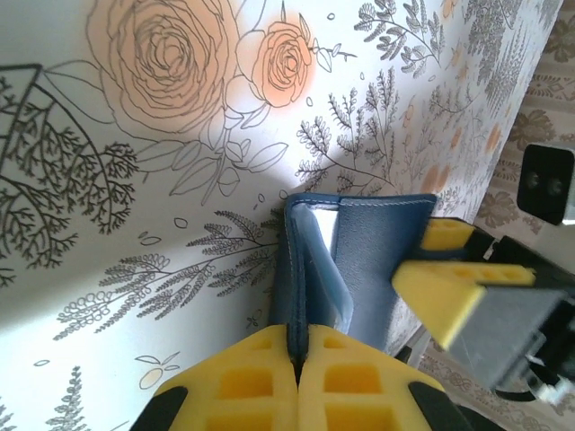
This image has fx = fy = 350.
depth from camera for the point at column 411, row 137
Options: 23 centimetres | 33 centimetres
23 centimetres
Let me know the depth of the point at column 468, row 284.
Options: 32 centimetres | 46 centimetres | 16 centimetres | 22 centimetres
16 centimetres
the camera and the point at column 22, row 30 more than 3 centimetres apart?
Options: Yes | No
Yes
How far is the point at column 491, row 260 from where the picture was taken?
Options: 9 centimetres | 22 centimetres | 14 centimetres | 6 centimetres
22 centimetres
